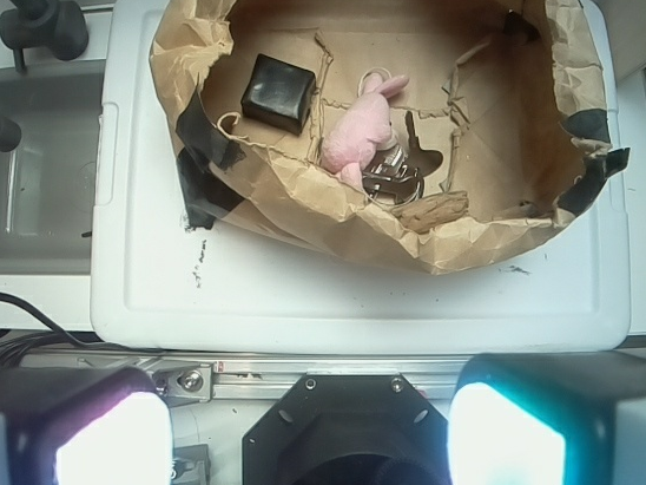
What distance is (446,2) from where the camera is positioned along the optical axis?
30.0 cm

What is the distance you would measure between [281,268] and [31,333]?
0.216 m

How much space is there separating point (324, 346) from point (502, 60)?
10.24 inches

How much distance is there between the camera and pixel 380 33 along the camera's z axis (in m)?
0.309

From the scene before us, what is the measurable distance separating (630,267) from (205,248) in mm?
328

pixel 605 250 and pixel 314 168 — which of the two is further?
pixel 605 250

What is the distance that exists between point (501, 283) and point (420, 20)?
0.701 ft

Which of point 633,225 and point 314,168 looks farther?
point 633,225

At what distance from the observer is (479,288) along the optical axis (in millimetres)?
291

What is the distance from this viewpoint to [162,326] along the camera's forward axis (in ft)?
0.910

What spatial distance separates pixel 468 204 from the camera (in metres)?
0.289

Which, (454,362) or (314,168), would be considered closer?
(314,168)

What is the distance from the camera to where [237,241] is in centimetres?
28.7

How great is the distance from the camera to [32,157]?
1.131ft

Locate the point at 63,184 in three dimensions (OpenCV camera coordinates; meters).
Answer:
(-0.243, -0.055, 0.343)

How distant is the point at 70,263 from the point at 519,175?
1.190 ft

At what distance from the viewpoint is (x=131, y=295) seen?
0.918ft

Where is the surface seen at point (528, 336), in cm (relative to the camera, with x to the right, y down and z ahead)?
(15.2, 6.9, 28.8)

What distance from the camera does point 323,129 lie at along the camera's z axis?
0.298 m

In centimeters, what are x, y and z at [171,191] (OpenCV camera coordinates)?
(-11.5, -3.9, 29.0)

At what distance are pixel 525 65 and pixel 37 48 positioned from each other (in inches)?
16.11
